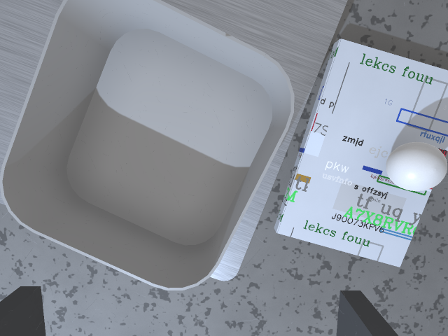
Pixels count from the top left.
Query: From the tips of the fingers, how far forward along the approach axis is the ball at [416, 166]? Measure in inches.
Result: 4.3
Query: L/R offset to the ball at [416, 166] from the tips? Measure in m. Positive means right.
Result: +0.155
